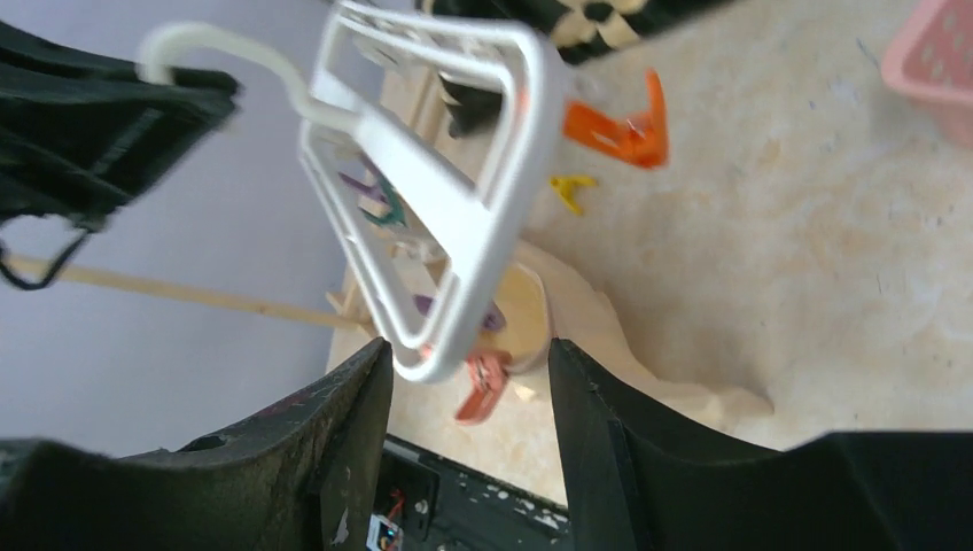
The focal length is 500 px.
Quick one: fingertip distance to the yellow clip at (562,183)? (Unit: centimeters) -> 35.3
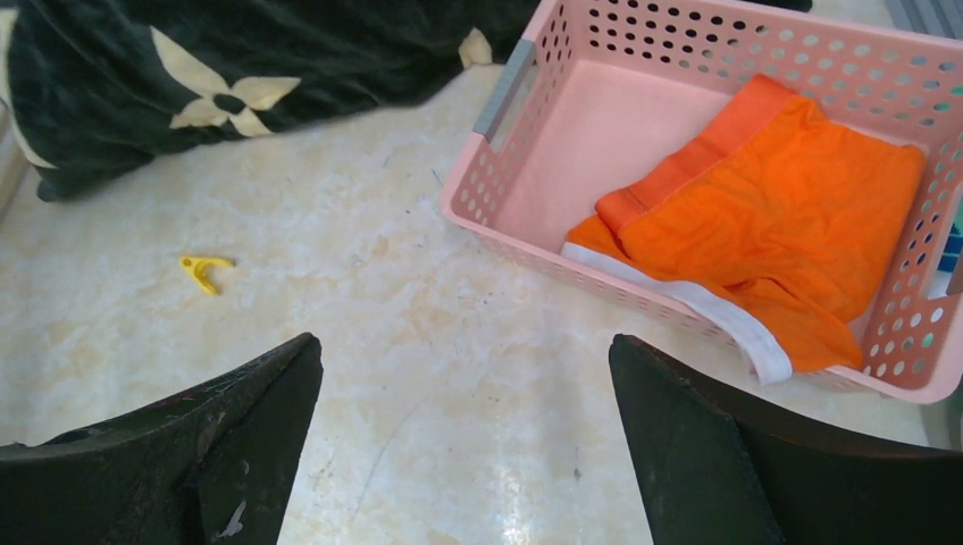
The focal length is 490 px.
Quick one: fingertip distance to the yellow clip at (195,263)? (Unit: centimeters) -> 40.2
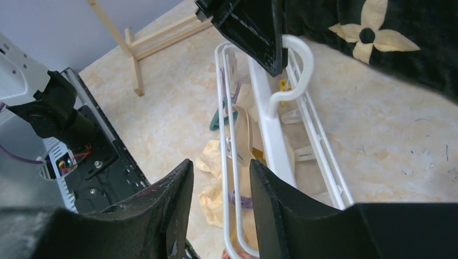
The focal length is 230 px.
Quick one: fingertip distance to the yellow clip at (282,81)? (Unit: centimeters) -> 31.6
